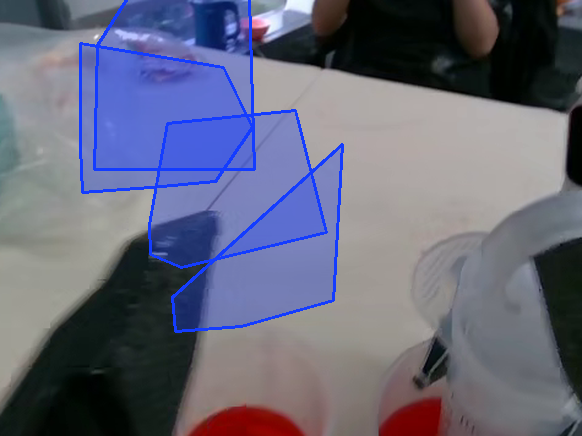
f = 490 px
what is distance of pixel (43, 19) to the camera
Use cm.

93.5 cm.

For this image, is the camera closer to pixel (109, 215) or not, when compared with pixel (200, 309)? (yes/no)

No.

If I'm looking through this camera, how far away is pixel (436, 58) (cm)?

103.9 cm.

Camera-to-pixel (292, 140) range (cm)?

53.3 cm.

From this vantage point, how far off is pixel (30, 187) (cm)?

40.5 cm.

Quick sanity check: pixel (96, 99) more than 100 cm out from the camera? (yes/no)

No.

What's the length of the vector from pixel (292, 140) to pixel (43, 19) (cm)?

68.9 cm.

